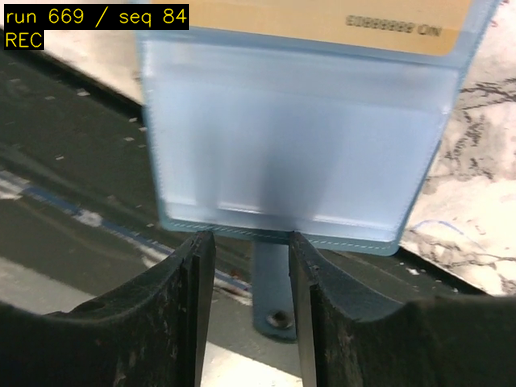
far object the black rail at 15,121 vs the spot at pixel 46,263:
the spot at pixel 46,263
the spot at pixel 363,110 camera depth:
11.1 cm
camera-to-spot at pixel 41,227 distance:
17.5 cm
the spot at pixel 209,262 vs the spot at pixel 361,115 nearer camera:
the spot at pixel 361,115
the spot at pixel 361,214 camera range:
13.5 cm
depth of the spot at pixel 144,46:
11.0 cm
